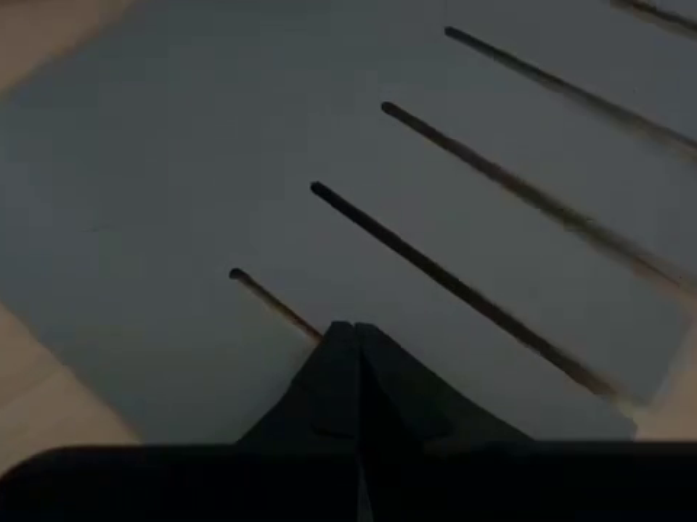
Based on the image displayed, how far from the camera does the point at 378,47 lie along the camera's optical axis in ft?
0.550

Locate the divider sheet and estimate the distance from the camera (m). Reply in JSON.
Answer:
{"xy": [278, 189], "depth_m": 0.133}

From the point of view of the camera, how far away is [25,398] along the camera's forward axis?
0.306 ft

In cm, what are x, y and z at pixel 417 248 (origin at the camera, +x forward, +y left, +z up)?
(13.0, -1.8, 0.3)

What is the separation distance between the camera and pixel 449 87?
0.163 m

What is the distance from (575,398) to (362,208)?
2.86 inches

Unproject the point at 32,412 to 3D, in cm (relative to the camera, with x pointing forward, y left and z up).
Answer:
(9.2, 6.6, -3.2)

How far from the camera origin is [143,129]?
5.32 inches

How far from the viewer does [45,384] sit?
95 millimetres

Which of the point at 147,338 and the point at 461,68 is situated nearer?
the point at 147,338

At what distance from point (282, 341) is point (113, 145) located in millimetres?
77

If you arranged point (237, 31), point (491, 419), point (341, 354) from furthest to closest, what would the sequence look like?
point (237, 31), point (341, 354), point (491, 419)

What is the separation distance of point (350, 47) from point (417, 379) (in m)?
0.130

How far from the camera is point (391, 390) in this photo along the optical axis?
2.88 inches

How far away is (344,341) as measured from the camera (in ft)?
0.308

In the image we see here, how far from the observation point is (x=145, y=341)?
104mm

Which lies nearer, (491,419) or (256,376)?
(491,419)
